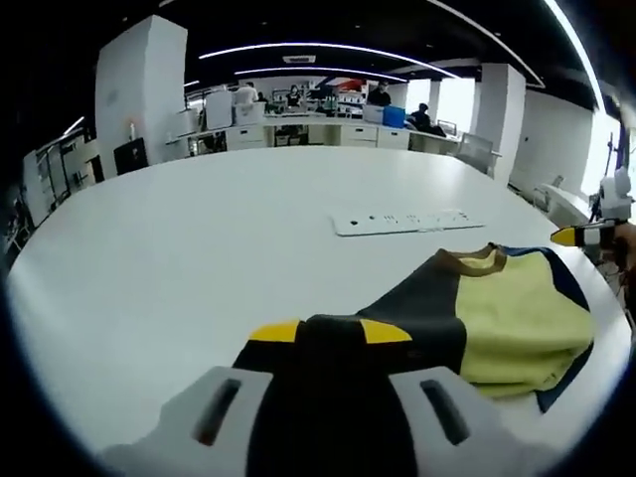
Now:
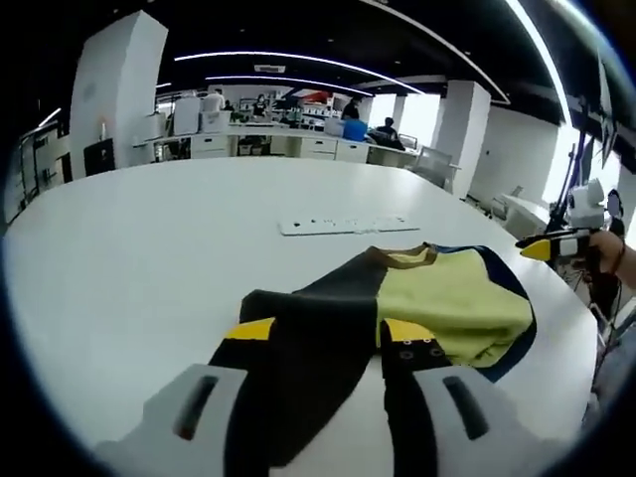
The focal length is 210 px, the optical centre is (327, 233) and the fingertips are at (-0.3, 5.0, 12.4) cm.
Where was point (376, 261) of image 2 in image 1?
[446, 268]
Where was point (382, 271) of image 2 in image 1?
[455, 281]
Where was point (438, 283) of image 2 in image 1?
[513, 295]
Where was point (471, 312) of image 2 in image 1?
[549, 332]
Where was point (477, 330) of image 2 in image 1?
[551, 352]
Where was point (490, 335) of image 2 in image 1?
[559, 356]
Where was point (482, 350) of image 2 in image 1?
[550, 374]
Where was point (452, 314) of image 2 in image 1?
[534, 337]
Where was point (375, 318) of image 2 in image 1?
[464, 344]
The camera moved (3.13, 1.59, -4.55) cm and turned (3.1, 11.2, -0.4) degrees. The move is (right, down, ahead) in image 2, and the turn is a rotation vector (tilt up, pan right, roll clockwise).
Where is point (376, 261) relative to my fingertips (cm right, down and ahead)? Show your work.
Same point in image 1: (446, 268)
Lens distortion: too large to triangulate
Depth by eye ≈ 28.9 cm
Right of the camera = (x - centre x) * depth / focal length = (376 - 327) * 28.9 / 210 = 6.7 cm
Down from the camera = (y - centre y) * depth / focal length = (261 - 233) * 28.9 / 210 = 3.9 cm
From the fingertips = (right, down, depth) - fingertips = (6.7, 3.9, 28.9) - (-0.3, 5.0, 12.4) = (7.0, -1.1, 16.5) cm
Between the fingers? no
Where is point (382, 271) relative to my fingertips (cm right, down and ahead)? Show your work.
Same point in image 1: (455, 281)
Lens distortion: too large to triangulate
Depth by eye ≈ 27.3 cm
Right of the camera ≈ 7.3 cm
Down from the camera ≈ 5.1 cm
From the fingertips = (right, down, depth) - fingertips = (7.3, 5.1, 27.3) - (-0.3, 5.0, 12.4) = (7.6, 0.1, 14.9) cm
Between the fingers? no
